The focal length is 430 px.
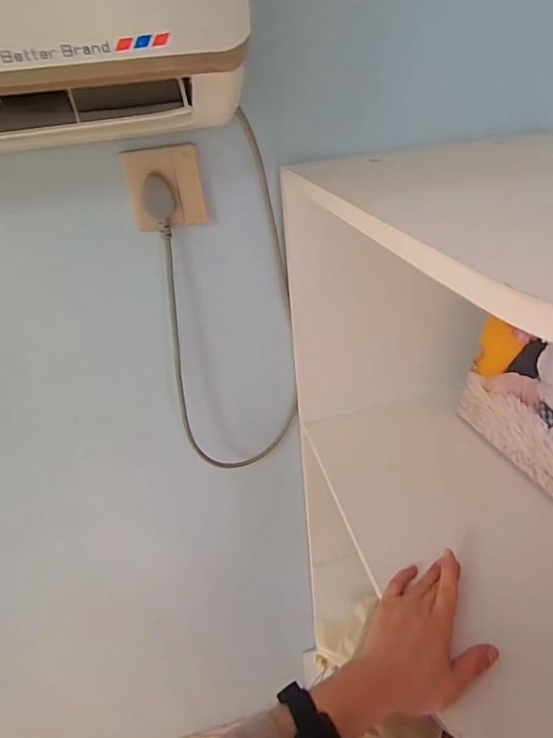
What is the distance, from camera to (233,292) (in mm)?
647

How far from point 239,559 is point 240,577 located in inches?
1.38

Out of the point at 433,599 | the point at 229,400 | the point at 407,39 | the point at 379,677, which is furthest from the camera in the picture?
the point at 229,400

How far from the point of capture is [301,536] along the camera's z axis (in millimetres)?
876

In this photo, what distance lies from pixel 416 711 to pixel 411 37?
0.75 metres

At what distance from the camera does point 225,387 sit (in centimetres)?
70.4

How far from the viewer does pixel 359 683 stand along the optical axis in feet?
1.25

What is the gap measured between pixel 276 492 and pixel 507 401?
452mm

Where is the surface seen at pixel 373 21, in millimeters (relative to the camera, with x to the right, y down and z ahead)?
(123, -439, 548)

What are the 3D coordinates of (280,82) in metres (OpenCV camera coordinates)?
(0.005, -0.369, 0.558)

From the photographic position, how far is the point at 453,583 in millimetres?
443

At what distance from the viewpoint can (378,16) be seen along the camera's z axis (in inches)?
21.47

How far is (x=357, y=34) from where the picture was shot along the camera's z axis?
0.55m

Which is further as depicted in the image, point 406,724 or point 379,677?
point 406,724

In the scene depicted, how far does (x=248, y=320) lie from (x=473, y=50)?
1.519 ft

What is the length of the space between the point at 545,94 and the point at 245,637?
3.248 feet

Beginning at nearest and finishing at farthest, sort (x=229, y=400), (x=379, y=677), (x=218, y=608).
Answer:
(x=379, y=677), (x=229, y=400), (x=218, y=608)

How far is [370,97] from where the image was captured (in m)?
0.59

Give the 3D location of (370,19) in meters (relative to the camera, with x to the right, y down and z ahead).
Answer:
(0.118, -0.441, 0.547)

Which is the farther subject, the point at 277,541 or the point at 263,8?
the point at 277,541

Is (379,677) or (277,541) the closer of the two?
(379,677)

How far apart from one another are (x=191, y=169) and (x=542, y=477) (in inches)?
22.91

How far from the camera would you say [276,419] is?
79.9 cm
